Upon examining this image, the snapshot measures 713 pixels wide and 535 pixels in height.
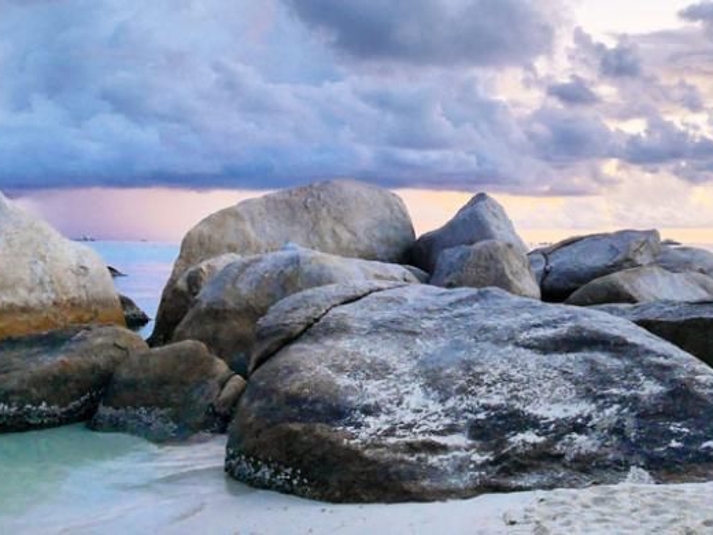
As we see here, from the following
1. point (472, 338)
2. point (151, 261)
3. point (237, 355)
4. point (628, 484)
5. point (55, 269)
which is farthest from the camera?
point (151, 261)

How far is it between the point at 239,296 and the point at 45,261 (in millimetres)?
3479

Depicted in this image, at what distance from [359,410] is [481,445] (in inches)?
34.3

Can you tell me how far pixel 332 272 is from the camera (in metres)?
11.2

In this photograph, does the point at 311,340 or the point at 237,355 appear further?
the point at 237,355

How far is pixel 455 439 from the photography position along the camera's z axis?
6.54 m

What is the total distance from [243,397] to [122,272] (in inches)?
1412

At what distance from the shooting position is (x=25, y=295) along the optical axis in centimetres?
1298

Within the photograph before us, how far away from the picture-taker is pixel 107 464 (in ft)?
26.9

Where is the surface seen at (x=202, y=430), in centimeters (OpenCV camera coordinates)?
(-139, 147, 903)

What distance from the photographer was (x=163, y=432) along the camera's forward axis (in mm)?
9043

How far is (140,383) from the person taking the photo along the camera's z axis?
9.58 m

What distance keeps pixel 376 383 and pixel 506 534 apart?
2124mm

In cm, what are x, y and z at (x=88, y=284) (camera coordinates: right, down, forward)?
(-374, 24, 1397)

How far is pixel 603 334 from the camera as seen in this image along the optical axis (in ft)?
24.1

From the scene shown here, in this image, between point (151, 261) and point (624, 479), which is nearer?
point (624, 479)

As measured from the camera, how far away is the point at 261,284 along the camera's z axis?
1138 cm

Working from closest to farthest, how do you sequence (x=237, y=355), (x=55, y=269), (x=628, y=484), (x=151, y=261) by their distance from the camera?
(x=628, y=484), (x=237, y=355), (x=55, y=269), (x=151, y=261)

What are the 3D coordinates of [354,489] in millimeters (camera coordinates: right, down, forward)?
(-13, 1393, 6293)

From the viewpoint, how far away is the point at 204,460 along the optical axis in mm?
8040

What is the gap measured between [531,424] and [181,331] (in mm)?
6098

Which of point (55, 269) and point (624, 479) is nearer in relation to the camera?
point (624, 479)

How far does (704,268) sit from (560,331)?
10.4 meters
